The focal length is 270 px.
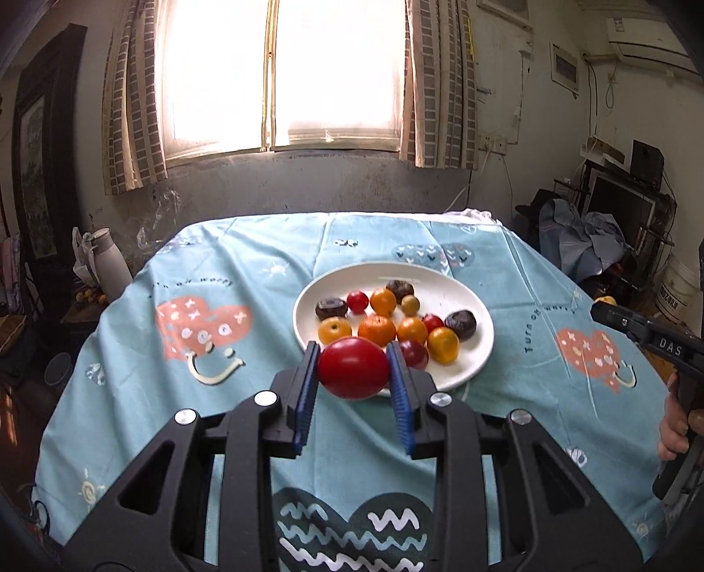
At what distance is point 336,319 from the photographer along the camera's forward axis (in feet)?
1.011

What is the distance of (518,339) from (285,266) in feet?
1.283

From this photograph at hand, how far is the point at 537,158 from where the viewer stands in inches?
43.02

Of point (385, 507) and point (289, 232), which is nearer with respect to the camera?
point (385, 507)

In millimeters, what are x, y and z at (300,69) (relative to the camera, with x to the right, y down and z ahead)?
(-209, -847, 837)

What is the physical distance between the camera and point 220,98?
0.856 meters

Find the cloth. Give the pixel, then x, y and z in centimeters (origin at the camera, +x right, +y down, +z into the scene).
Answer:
[247,273], at (-17.1, -0.9, 41.8)

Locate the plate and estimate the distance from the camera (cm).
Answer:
(478, 352), 29.3 cm

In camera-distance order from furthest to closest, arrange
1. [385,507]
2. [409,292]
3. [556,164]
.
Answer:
[556,164]
[409,292]
[385,507]

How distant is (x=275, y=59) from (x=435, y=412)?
1189 mm

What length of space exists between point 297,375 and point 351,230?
21.61 inches

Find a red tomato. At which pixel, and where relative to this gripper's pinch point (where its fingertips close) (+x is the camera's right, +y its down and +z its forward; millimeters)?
(353,368), offset (1, 2, -23)

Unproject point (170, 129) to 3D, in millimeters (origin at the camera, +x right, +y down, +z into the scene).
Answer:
(-857, -706, 914)

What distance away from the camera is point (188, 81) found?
2.630 feet

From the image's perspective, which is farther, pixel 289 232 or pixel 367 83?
pixel 367 83

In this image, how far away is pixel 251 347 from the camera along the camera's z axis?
30.8cm

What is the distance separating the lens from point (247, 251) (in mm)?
510

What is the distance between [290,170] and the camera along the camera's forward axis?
103.8cm

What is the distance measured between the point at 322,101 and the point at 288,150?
0.252m

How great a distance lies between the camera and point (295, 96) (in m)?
0.895
